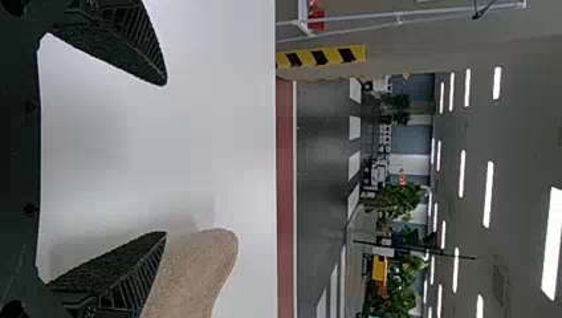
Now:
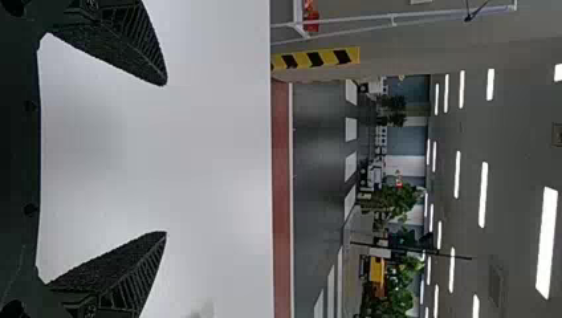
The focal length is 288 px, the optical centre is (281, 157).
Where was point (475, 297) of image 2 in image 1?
[479, 297]
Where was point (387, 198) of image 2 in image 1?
[391, 196]
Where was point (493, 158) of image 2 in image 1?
[500, 157]
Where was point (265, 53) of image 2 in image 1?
[270, 53]
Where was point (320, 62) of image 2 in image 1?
[324, 61]
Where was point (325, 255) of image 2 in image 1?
[328, 254]
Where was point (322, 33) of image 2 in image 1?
[327, 32]
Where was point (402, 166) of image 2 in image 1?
[406, 165]
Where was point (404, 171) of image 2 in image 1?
[408, 170]
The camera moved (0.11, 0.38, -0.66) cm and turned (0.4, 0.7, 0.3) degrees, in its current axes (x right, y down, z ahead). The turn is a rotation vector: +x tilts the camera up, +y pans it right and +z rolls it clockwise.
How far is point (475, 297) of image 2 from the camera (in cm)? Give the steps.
Same point in image 1: (479, 297)
Lens distortion: small
Corrected for the turn = (479, 297) rotated by (-0.4, -0.7, -0.3) degrees = (475, 297)
Parallax in x = 475 - 475 = 0 px, too small to triangulate
Depth by eye ≈ 573.3 cm
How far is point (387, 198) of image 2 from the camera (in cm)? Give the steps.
Same point in image 1: (391, 196)
Lens distortion: small
Corrected for the turn = (391, 196) rotated by (-0.4, -0.7, -0.3) degrees = (387, 197)
Parallax in y = 197 - 198 = -1 px, too small to triangulate
Depth by eye ≈ 884.4 cm
